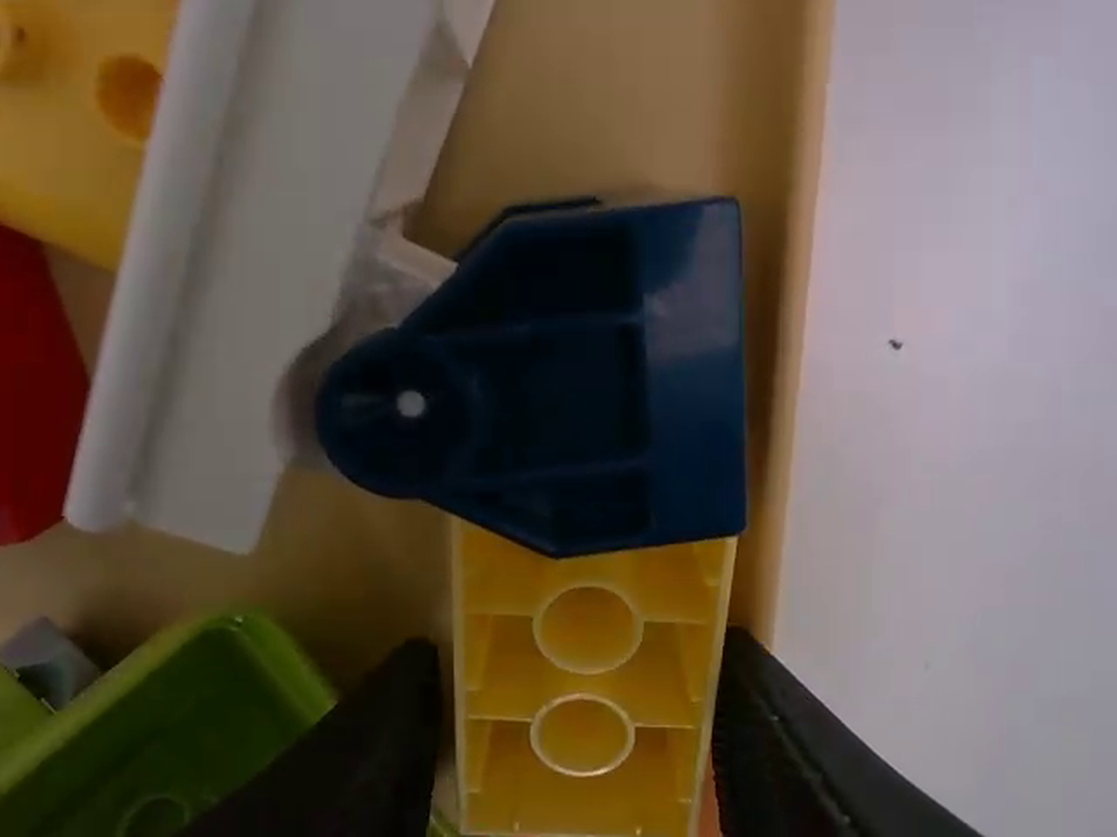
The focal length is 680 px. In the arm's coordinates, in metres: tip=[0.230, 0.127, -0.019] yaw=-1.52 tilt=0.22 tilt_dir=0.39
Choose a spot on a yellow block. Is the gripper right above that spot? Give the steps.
Yellow block: pixel (585, 700)
Going straight down, the gripper lands at: (576, 672)
Offset right in the image ≈ 0.002 m
Offset up in the image ≈ 0.003 m
Image right, in the arm's axes = (cos(yaw), sin(yaw)) = (cos(-1.52), sin(-1.52)) = (0.051, -0.999)
Image up, in the arm's axes = (-sin(yaw), cos(yaw)) = (0.999, 0.051)
Move = offset right * image right + offset up * image up = 0.002 * (0.051, -0.999) + 0.003 * (0.999, 0.051) = (0.003, -0.002) m
New position = tip + move = (0.230, 0.127) + (0.003, -0.002) = (0.233, 0.125) m
Length of the move = sqrt(0.003^2 + (-0.002)^2) = 0.004 m
Lined up (within 0.02 m)? 0.004 < 0.02, so yes
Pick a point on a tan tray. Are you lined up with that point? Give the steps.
Tan tray: pixel (805, 189)
Going straight down, the gripper lands at: (576, 672)
Offset right in the image ≈ 0.029 m
Offset up in the image ≈ 0.065 m
Image right, in the arm's axes = (cos(yaw), sin(yaw)) = (cos(-1.52), sin(-1.52)) = (0.051, -0.999)
Image up, in the arm's axes = (-sin(yaw), cos(yaw)) = (0.999, 0.051)
Move = offset right * image right + offset up * image up = 0.029 * (0.051, -0.999) + 0.065 * (0.999, 0.051) = (0.066, -0.026) m
New position = tip + move = (0.230, 0.127) + (0.066, -0.026) = (0.296, 0.101) m
Length of the move = sqrt(0.066^2 + (-0.026)^2) = 0.071 m
Lined up (within 0.02 m)? 0.071 >= 0.02, so no
